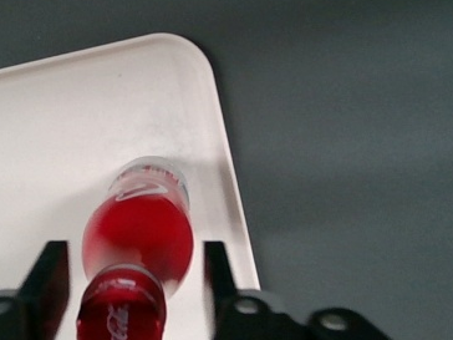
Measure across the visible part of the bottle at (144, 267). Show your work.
Real size ≈ 4.5 cm
Opposite edges: (83, 247), (181, 280)
Apparent size = √((181 - 83)² + (280 - 247)²) = 103 px
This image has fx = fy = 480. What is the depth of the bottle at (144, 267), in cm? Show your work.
Depth = focal length × real size / apparent size = 480 × 4.5 / 103 = 21.0 cm
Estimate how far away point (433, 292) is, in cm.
32.8
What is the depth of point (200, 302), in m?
0.33
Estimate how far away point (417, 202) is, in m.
0.33
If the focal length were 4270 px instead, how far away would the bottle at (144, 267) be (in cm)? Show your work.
Depth = focal length × real size / apparent size = 4270 × 4.5 / 103 = 186.6 cm
